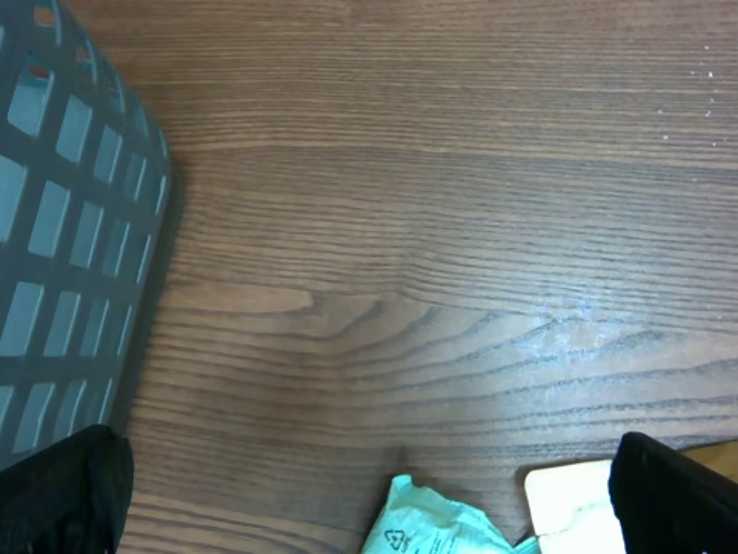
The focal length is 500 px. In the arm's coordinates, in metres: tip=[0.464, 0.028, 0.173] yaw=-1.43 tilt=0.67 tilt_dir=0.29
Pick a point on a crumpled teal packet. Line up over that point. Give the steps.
Crumpled teal packet: at (443, 522)
Spot straight below the gripper: (403, 409)
Error right in the picture ~ 0.019 m
Error up in the picture ~ -0.051 m
Picture right, in the arm's axes = (cos(yaw), sin(yaw)) = (cos(-1.43), sin(-1.43)) = (0.140, -0.990)
Picture up, in the arm's axes = (-sin(yaw), cos(yaw)) = (0.990, 0.140)
Move = error right * picture right + error up * picture up = 0.019 * (0.140, -0.990) + (-0.051) * (0.990, 0.140) = (-0.048, -0.026) m
Goal = tip + move = (0.464, 0.028) + (-0.048, -0.026) = (0.416, 0.002) m
Distance to move = sqrt((-0.048)**2 + (-0.026)**2) = 0.055 m
Lined up already (within 0.02 m)? 0.055 >= 0.02, so no
